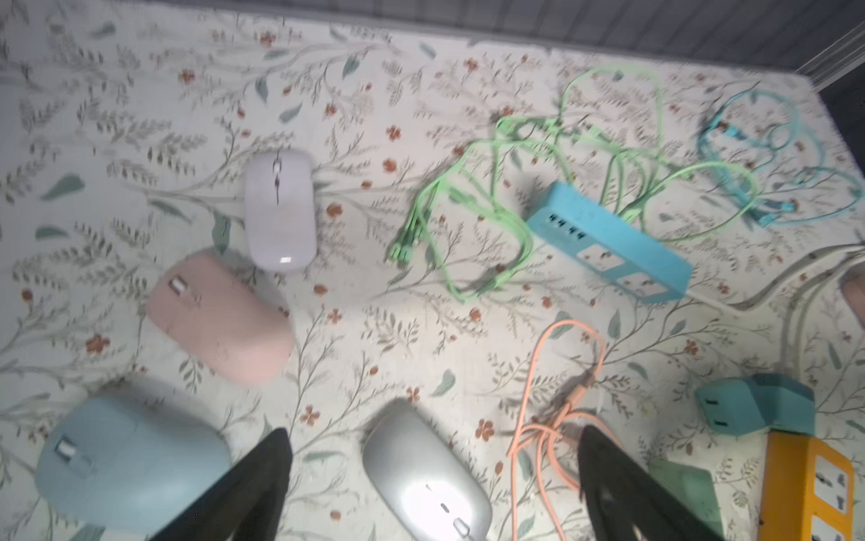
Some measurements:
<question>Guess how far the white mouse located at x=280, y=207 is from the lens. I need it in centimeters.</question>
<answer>26.1cm</answer>
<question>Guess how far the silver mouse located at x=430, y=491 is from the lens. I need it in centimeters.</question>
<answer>22.2cm</answer>
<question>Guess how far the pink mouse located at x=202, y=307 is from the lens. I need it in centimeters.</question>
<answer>21.8cm</answer>
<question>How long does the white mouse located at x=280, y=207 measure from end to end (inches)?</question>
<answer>4.2in</answer>
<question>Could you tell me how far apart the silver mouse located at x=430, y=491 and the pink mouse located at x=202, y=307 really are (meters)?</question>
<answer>0.207m</answer>
